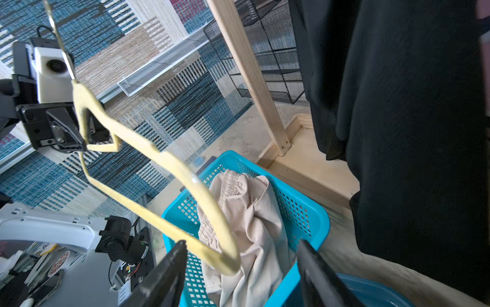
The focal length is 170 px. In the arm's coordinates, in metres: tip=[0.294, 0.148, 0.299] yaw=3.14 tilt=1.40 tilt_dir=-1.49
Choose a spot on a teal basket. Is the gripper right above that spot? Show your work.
Teal basket: at (305, 218)
Spot straight below the gripper: below the image
Error right in the image ≈ 0.020 m
Error up in the image ≈ 0.138 m
Image right, in the arm's axes = (cos(yaw), sin(yaw)) = (cos(3.14), sin(3.14)) = (-1.000, 0.002)
Image up, in the arm's axes = (-sin(yaw), cos(yaw)) = (-0.002, -1.000)
Move = error right * image right + error up * image up = 0.020 * (-1.000, 0.002) + 0.138 * (-0.002, -1.000) = (-0.020, -0.138) m
Target = tip + move = (0.294, 0.148) + (-0.020, -0.138) = (0.274, 0.010) m
Length of the move = sqrt((-0.020)^2 + (-0.138)^2) = 0.139 m
Lined up (within 0.02 m)? 0.139 >= 0.02, so no
